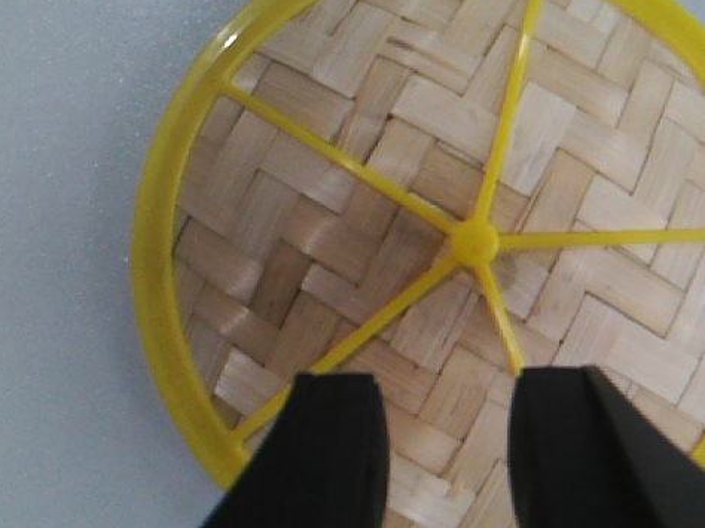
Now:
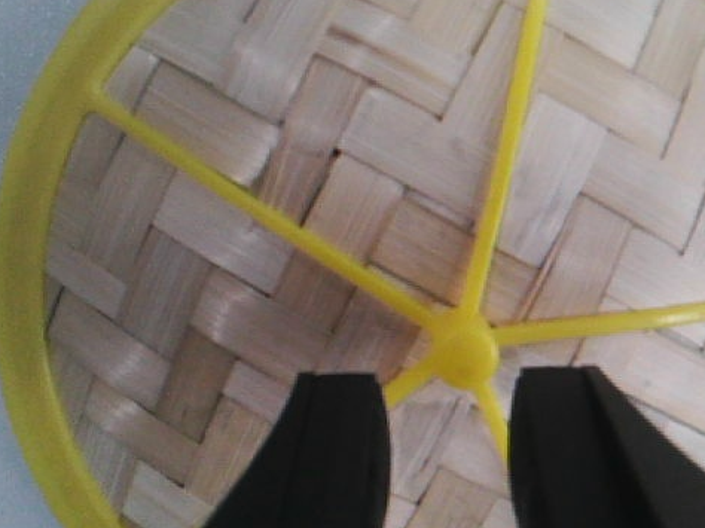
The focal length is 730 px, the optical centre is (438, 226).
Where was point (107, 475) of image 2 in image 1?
[211, 355]
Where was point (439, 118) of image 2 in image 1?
[461, 95]
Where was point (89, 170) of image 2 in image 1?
[217, 133]
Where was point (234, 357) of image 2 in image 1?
[311, 260]
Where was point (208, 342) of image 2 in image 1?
[293, 250]
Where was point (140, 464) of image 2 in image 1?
[232, 350]
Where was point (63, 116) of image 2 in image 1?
[201, 98]
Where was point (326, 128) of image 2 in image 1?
[383, 101]
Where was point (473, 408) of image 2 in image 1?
[481, 298]
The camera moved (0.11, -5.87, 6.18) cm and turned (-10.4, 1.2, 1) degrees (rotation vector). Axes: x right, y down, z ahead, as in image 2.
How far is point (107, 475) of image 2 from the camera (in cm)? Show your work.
In image 1: (211, 355)
Lens distortion: small
Corrected for the turn = (211, 355) rotated by (10.4, -1.2, -1) degrees = (199, 226)
Disparity in y = 226 - 475 = -249 px
Pixels from centre = 226 - 226 = 0 px
Depth = (focal length * move down - pixels from centre * move ahead) / disparity = (730 * (-5.87) - 0 * 6.18) / (-249) = (-4285.1 - 0) / (-249) = -4285.1 / (-249) = 17.2 cm
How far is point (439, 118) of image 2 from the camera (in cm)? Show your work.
In image 1: (461, 95)
Lens distortion: small
Corrected for the turn = (461, 95) rotated by (10.4, -1.2, -1) degrees = (443, -48)
Disparity in y = -48 - 118 = -166 px
Pixels from centre = -48 - 226 = -274 px
Depth = (focal length * move down - pixels from centre * move ahead) / disparity = (730 * (-5.87) - (-274) * 6.18) / (-166) = (-4285.1 - (-1693.32)) / (-166) = -2591.78 / (-166) = 15.6 cm
